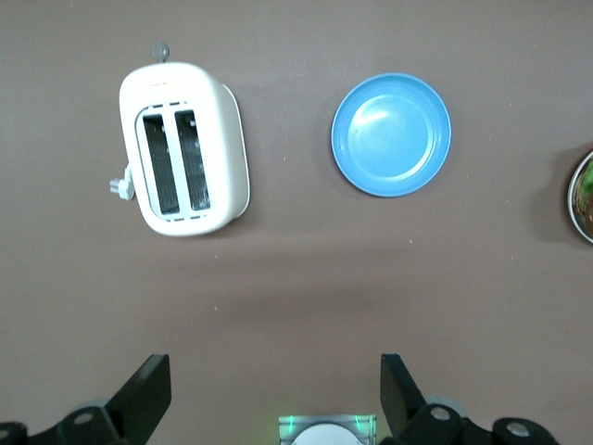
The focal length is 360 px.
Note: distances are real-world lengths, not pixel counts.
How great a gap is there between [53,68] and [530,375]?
3.380 feet

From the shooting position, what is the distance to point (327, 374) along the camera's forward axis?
2.283 feet

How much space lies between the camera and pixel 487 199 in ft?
2.074

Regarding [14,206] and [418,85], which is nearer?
[418,85]

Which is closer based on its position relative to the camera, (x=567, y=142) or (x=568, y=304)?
(x=567, y=142)

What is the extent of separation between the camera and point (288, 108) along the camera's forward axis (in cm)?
60.5

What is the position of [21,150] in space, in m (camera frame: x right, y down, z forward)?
(-0.484, -0.132, 0.619)

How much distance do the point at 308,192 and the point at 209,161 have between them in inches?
8.51

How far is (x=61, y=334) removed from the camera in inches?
26.88

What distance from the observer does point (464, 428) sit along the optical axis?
9.9 centimetres

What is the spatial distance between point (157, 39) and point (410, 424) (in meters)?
0.661

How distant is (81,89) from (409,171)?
0.573 meters

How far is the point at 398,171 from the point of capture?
2.015 feet

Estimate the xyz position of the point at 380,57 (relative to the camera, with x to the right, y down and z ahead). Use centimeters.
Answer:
(13.3, -27.8, 58.9)

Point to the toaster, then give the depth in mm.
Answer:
(184, 161), 470 mm

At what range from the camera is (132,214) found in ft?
2.096

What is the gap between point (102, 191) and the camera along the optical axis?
63.1 cm

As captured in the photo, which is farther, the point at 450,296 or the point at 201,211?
the point at 450,296
